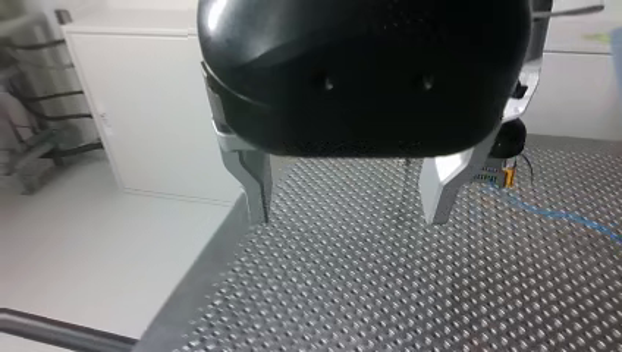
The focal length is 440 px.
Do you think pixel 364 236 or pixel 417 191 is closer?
pixel 364 236

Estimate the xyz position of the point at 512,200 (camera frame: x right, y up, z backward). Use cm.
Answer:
(30.8, -1.6, -70.0)

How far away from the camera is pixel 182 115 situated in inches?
65.96

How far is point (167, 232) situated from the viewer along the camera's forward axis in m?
1.765

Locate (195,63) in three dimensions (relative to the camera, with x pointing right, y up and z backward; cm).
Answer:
(-41.4, 43.5, -154.0)

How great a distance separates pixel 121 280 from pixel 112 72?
0.755m

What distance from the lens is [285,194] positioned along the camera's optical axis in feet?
2.416

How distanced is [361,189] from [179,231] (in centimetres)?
121.1

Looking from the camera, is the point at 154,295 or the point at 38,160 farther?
the point at 38,160

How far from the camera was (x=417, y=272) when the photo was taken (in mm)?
579

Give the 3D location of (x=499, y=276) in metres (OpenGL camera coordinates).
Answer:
(0.233, -0.110, -0.569)

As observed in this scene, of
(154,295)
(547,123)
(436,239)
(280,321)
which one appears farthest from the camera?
(154,295)

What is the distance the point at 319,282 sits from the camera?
1.868 ft

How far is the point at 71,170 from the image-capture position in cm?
217.7

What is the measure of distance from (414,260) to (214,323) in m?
0.268

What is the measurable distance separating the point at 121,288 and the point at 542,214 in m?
1.352

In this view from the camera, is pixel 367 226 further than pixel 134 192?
No

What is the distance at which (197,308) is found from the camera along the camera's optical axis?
0.540 meters

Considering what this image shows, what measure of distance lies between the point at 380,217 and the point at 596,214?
317 mm

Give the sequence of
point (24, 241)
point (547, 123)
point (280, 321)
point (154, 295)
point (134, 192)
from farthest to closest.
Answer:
point (134, 192) > point (24, 241) > point (154, 295) > point (547, 123) > point (280, 321)

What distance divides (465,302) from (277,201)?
0.324 m

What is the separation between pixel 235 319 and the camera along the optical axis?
0.526 m

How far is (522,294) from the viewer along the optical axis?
542 millimetres
